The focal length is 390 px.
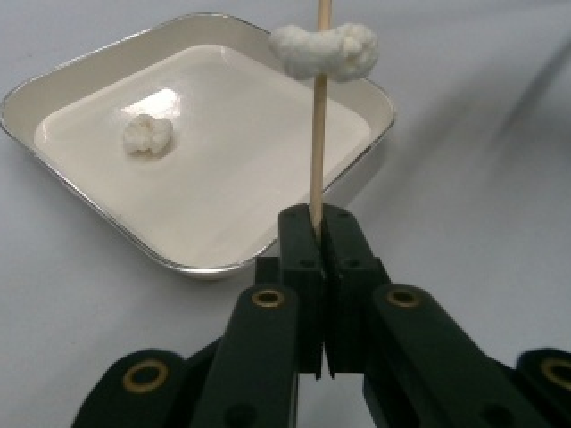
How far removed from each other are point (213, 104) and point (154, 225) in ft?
0.283

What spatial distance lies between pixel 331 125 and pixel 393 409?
16.8 centimetres

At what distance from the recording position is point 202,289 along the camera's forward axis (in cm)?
14.6

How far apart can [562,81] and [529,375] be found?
0.961ft

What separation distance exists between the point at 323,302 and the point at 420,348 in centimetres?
2.6

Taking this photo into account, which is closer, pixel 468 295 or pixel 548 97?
pixel 468 295

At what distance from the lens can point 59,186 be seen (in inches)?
6.66

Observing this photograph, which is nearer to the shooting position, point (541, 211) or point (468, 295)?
point (468, 295)

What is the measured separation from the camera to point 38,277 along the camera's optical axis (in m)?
0.142

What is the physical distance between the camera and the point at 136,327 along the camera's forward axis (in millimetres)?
134

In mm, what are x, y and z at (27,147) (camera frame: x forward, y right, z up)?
(156, -107, 28)

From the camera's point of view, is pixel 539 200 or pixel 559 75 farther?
pixel 559 75

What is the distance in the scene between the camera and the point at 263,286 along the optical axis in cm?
7.5

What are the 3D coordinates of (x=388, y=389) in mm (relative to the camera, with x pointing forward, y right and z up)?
(67, 18, -30)

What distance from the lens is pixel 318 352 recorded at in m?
0.077

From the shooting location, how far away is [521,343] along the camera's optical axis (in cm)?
14.7

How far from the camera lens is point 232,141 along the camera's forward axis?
0.643 feet

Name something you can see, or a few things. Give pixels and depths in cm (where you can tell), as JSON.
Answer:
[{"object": "tray", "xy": [74, 75], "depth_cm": 19.8}, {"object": "skewer", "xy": [318, 134]}]
